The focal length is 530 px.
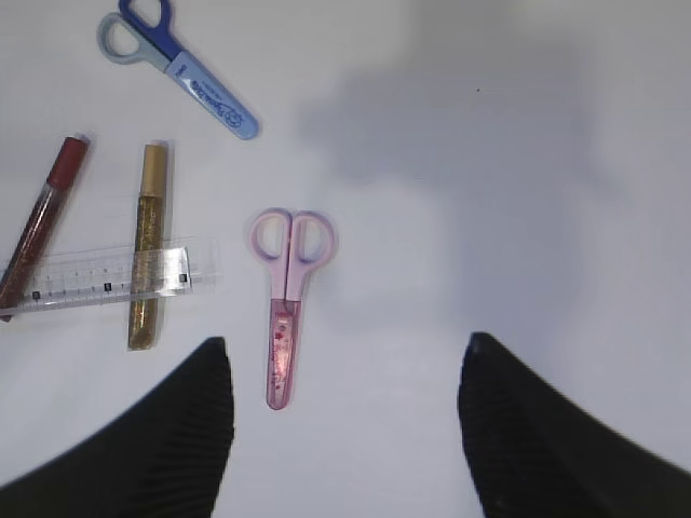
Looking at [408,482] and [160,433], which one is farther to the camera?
[408,482]

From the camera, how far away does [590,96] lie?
302 millimetres

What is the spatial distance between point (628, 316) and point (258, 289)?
0.218 metres

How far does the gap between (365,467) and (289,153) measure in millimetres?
200

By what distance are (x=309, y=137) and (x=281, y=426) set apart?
182 millimetres

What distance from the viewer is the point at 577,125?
303mm

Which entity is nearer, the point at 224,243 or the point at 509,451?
the point at 509,451

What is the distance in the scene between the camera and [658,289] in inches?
11.79

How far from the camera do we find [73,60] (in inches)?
13.71

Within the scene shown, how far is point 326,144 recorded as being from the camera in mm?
325

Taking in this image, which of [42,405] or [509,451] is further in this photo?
[42,405]

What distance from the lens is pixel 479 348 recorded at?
0.108m

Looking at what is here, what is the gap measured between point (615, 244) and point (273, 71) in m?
0.226

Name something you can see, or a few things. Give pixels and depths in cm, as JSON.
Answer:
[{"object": "pink scissors", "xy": [284, 312], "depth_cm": 32.7}]

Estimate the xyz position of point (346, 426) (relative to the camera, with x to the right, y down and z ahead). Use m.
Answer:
(-0.001, 0.117, 0.329)

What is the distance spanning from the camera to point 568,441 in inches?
2.98

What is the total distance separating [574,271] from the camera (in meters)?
0.306

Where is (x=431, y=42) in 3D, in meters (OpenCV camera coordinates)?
(0.049, -0.116, 0.314)
